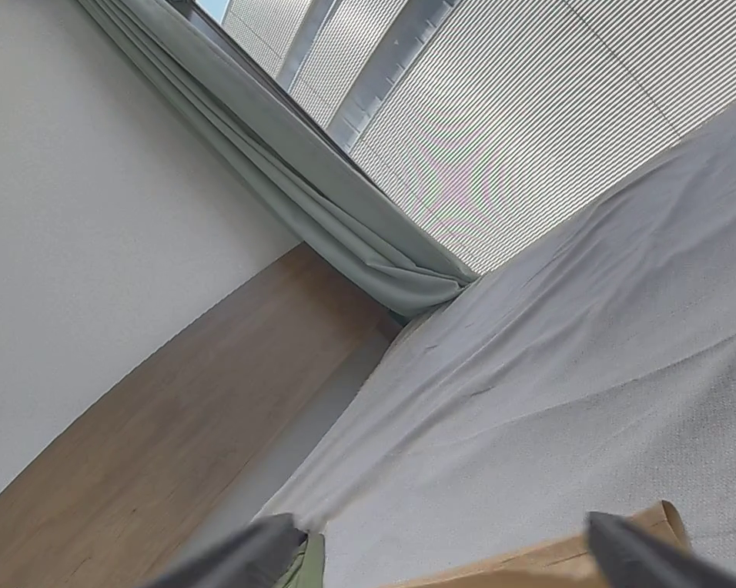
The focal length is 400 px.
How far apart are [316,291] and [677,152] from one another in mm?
1089

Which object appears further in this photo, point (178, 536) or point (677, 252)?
point (178, 536)

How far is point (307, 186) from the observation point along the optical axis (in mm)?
1258

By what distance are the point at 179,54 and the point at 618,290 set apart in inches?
59.83

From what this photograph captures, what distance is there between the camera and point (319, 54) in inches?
46.45

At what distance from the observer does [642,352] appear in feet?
0.94

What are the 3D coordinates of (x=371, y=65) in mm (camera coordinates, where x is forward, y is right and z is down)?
(1089, -7, -668)

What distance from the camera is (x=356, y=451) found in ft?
2.29

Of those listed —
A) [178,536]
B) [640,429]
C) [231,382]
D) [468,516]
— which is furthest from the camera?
[231,382]

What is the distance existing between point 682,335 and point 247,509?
1.01 meters

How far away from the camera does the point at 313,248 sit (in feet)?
4.32

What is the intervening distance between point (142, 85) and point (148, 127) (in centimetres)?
25.5

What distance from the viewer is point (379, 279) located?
1257 millimetres

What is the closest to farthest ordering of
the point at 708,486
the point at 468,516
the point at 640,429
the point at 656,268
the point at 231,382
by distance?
1. the point at 708,486
2. the point at 640,429
3. the point at 468,516
4. the point at 656,268
5. the point at 231,382

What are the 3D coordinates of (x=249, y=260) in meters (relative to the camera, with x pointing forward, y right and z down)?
(1.326, -0.396, -0.111)

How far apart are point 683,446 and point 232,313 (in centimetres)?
116.0

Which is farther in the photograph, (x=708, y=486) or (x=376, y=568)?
(x=376, y=568)

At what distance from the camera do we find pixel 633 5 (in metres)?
0.65

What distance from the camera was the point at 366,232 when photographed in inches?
49.44

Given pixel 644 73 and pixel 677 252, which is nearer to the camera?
pixel 677 252

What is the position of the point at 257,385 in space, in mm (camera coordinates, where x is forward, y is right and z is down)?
(1104, -314, 251)

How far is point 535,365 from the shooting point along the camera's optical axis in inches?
17.15

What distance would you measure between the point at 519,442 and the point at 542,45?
2.992 feet
